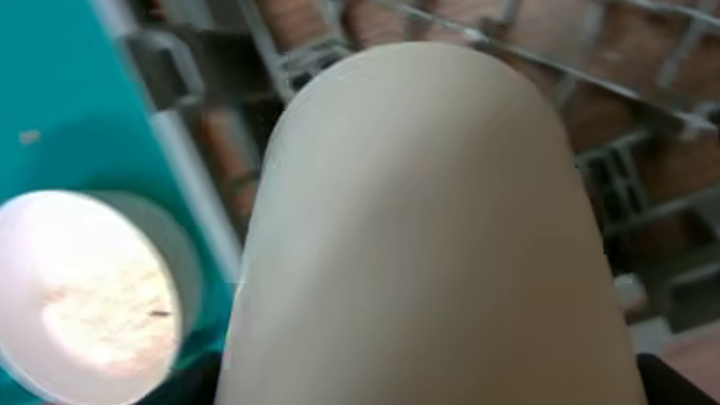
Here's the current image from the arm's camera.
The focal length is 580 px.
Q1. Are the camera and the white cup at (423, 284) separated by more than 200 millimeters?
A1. no

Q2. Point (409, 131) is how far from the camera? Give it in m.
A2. Maybe 0.092 meters.

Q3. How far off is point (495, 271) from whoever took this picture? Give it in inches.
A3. Roughly 3.0 inches from the viewpoint.

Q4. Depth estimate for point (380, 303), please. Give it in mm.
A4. About 74 millimeters from the camera.

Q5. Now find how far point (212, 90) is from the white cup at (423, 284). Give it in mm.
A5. I'd say 179 millimeters.

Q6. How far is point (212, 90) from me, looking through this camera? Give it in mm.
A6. It's roughly 232 millimeters from the lens.

